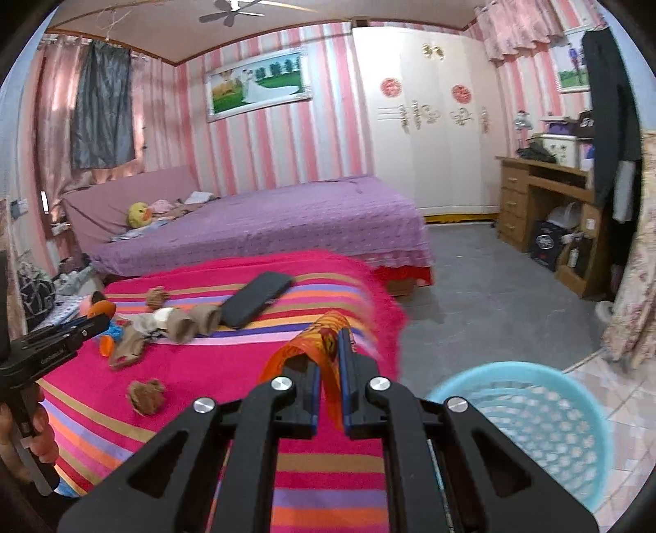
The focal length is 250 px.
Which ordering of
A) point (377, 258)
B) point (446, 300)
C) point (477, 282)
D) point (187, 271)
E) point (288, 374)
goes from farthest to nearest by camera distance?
1. point (477, 282)
2. point (446, 300)
3. point (377, 258)
4. point (187, 271)
5. point (288, 374)

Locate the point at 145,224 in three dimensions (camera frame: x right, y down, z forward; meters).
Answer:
(-1.537, -0.377, 1.694)

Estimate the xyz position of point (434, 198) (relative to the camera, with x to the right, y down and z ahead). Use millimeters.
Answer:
(1058, -705, 2301)

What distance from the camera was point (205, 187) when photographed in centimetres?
288.1

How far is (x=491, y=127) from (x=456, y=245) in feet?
4.787

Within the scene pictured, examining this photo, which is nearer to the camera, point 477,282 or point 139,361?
point 139,361

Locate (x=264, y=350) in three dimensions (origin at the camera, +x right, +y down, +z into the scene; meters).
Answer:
(-0.083, 0.105, 0.308)

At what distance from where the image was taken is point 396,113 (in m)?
1.974

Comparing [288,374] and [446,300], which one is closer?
[288,374]

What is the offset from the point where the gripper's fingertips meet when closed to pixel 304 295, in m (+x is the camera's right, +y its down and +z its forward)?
(-0.042, 0.007, 0.291)

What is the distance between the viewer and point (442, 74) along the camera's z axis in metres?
1.752

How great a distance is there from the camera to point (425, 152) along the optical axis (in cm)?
211.6

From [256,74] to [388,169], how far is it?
198.9 cm

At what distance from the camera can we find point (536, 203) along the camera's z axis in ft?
4.479

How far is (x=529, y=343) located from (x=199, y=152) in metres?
3.637

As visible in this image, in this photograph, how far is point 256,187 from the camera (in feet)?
9.497

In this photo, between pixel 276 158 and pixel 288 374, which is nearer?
pixel 288 374

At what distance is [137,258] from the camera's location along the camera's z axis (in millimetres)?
1145

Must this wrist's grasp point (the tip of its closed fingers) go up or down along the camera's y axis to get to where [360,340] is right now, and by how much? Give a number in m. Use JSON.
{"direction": "down", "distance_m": 0.061}

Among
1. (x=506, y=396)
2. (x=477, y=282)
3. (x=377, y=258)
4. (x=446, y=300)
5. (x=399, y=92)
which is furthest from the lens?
(x=399, y=92)

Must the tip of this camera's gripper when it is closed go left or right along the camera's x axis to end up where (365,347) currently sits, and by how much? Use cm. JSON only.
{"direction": "right", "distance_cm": 4.9}

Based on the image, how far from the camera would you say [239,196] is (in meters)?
2.391

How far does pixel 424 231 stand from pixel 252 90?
8.924ft

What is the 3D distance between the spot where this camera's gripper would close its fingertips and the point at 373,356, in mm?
227

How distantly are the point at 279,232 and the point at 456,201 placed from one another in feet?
6.637

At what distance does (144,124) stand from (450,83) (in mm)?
3107

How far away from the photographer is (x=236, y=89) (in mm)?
2344
